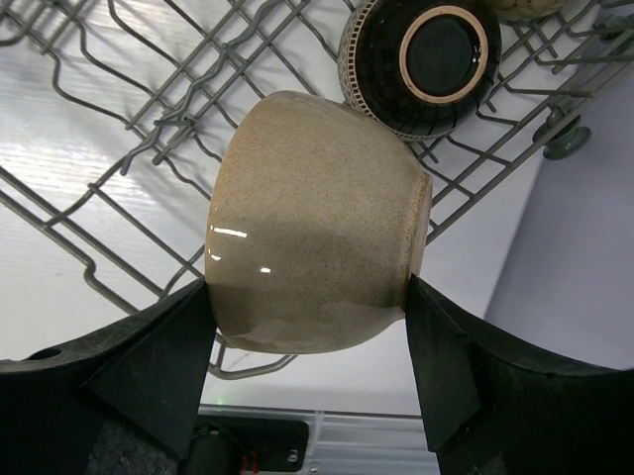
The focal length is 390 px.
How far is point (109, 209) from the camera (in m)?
0.317
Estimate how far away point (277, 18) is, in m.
0.273
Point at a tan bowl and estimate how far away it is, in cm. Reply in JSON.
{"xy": [317, 219], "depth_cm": 12.3}
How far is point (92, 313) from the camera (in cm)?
35.2
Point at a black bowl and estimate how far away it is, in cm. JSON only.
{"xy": [431, 59], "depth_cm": 22.7}
